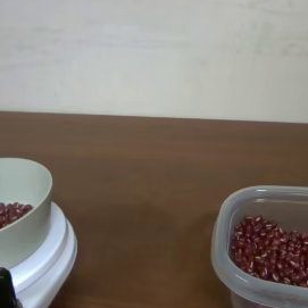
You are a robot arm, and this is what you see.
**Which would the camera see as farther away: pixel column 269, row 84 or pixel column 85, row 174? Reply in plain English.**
Pixel column 269, row 84 is the farther one.

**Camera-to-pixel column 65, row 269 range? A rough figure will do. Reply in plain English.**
I'd estimate 0.32 meters.

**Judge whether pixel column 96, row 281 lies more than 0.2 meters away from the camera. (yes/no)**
yes

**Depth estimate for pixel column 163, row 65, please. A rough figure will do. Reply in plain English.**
It's about 0.61 meters away.

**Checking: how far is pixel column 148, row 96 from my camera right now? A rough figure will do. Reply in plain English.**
It's roughly 0.64 meters from the lens.

